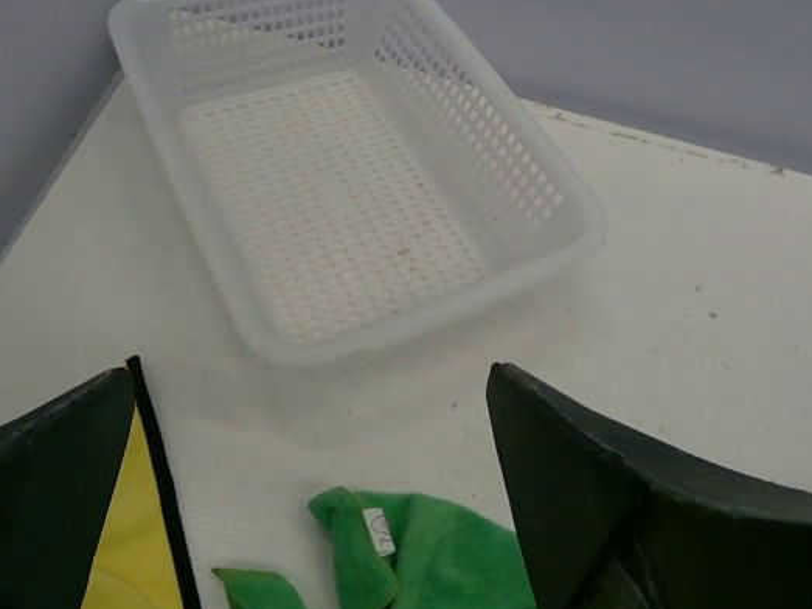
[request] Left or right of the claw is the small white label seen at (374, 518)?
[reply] I'd say right.
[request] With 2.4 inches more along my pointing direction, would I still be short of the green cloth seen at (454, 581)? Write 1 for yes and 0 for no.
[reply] 0
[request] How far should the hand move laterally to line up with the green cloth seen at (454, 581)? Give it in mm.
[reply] 76 millimeters right, approximately.
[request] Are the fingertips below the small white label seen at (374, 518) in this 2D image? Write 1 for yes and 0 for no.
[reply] 0.
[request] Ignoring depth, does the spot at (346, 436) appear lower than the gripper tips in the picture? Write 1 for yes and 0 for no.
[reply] 1.
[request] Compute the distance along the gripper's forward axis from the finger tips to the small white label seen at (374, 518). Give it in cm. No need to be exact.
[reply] Roughly 6 centimeters ahead of the tips.
